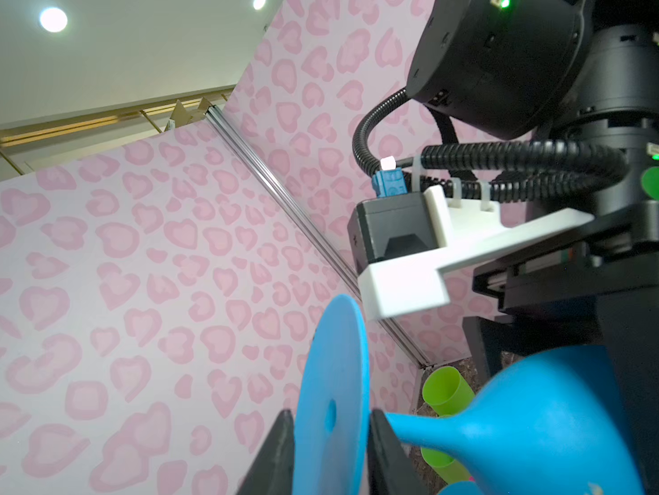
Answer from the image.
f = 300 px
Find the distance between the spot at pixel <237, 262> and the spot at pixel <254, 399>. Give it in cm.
about 28.4 centimetres
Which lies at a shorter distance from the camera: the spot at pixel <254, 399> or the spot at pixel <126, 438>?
the spot at pixel <126, 438>
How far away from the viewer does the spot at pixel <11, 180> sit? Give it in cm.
about 50.0 centimetres
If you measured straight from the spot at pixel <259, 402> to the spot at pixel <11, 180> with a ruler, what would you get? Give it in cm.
about 56.3 centimetres
